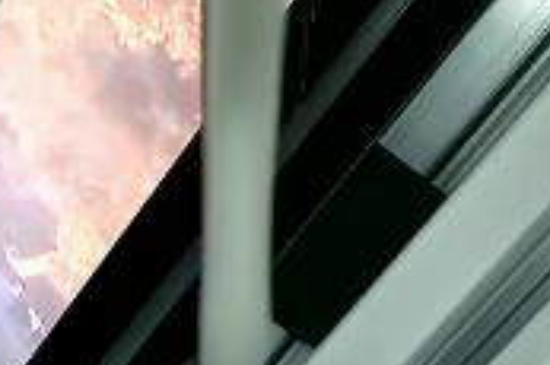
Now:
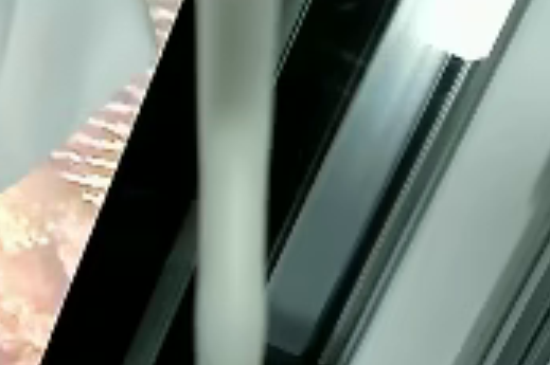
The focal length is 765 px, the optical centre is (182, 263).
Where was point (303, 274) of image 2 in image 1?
[419, 124]
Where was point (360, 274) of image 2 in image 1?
[469, 135]
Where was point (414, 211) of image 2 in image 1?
[533, 83]
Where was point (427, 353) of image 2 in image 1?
[514, 206]
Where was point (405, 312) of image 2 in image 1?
[503, 166]
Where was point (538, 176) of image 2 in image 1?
out of view
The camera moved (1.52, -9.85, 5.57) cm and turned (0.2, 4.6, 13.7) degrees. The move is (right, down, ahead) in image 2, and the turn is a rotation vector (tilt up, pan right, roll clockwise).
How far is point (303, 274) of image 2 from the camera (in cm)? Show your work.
Match in image 1: (419, 124)
Lens distortion: small
Corrected for the turn = (419, 124) rotated by (-0.2, -4.6, -13.7) degrees = (315, 85)
Parallax in y = 85 - 274 = -189 px
Pixels from centre = 85 - 263 = -178 px
Depth = (focal length * move down - pixels from centre * move ahead) / parallax = (765 * (-9.85) - (-178) * 5.57) / (-189) = (-7535.25 - (-991.46)) / (-189) = -6543.79 / (-189) = 34.6 cm
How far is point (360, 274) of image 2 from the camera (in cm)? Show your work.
Match in image 1: (469, 135)
Lens distortion: small
Corrected for the turn = (469, 135) rotated by (-0.2, -4.6, -13.7) degrees = (364, 85)
Parallax in y = 85 - 274 = -189 px
Pixels from centre = 85 - 263 = -178 px
Depth = (focal length * move down - pixels from centre * move ahead) / parallax = (765 * (-9.85) - (-178) * 5.57) / (-189) = (-7535.25 - (-991.46)) / (-189) = -6543.79 / (-189) = 34.6 cm
